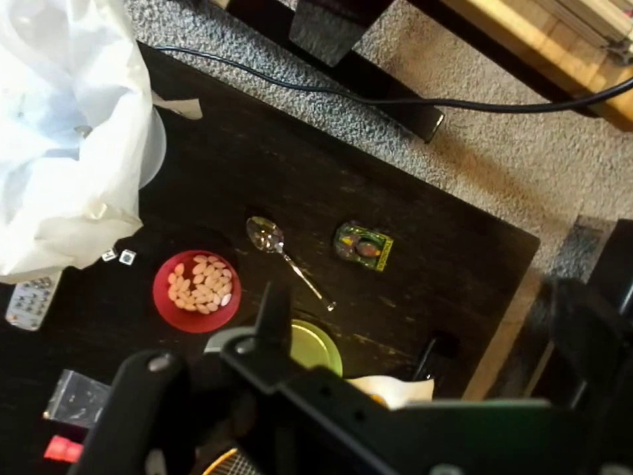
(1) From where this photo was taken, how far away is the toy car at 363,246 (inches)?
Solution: 28.8 inches
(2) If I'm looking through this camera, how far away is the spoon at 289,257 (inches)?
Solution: 29.2 inches
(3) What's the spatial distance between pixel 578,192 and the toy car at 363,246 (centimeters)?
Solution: 78.6 centimeters
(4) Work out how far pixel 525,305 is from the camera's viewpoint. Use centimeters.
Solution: 125.7 centimeters
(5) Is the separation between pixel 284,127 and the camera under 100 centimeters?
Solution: yes
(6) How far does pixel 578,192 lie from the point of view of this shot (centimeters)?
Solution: 122.1 centimeters
